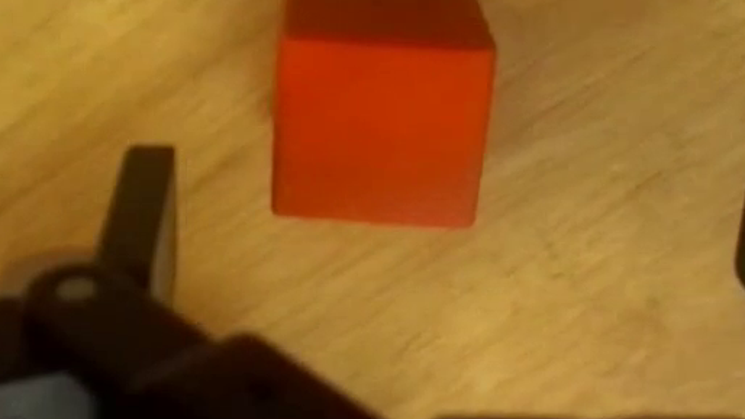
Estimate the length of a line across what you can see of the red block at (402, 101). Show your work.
Real size ≈ 3.2 cm
Opposite edges: (277, 93), (488, 107)
Apparent size = √((488 − 277)² + (107 − 93)²) = 211 px
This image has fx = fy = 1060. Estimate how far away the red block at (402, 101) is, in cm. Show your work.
Depth = focal length × real size ÷ apparent size = 1060 × 3.2 ÷ 211 = 16.1 cm
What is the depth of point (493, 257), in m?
0.205
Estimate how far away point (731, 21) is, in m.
0.183
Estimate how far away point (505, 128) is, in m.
0.194
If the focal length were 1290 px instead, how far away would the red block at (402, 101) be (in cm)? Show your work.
Depth = focal length × real size ÷ apparent size = 1290 × 3.2 ÷ 211 = 19.6 cm
